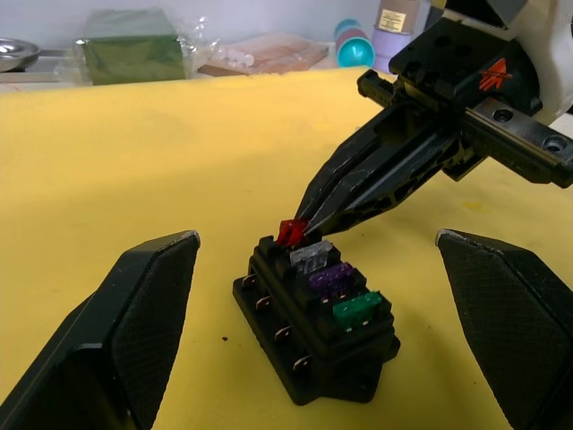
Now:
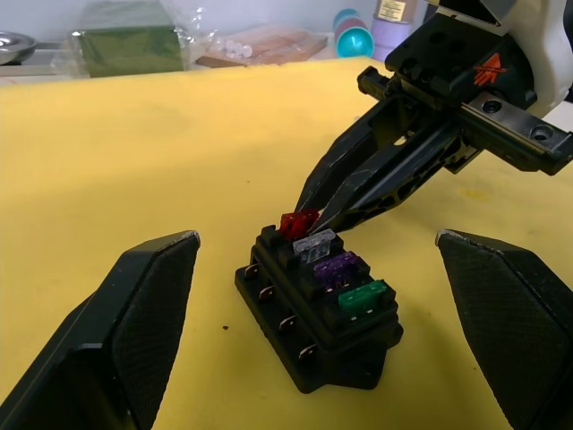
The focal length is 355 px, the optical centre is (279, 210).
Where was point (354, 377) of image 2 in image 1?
[350, 389]
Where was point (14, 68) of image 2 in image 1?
[18, 75]
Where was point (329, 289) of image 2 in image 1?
[325, 300]
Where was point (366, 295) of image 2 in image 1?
[361, 306]
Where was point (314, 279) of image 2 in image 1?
[310, 290]
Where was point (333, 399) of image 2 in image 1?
[328, 411]
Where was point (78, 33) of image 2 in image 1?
[82, 41]
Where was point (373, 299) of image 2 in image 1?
[369, 311]
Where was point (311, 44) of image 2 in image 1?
[312, 53]
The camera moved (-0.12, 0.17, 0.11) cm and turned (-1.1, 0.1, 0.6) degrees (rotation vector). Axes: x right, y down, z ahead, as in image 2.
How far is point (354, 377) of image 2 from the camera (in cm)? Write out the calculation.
Match in image 1: (350, 389)
Lens distortion: small
With the camera's turn undone = (350, 389) rotated by (1.1, -0.1, -0.6) degrees = (351, 380)
Shift in x = 351 - 354 = -3 px, too small to triangulate
Depth by eye ~ 13.3 cm
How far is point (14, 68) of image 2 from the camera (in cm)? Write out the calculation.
Match in image 1: (18, 75)
Lens distortion: small
With the camera's turn undone = (18, 75) rotated by (1.1, -0.1, -0.6) degrees = (14, 70)
Shift in y = 70 - 68 = 2 px, too small to triangulate
Depth by eye ~ 44.6 cm
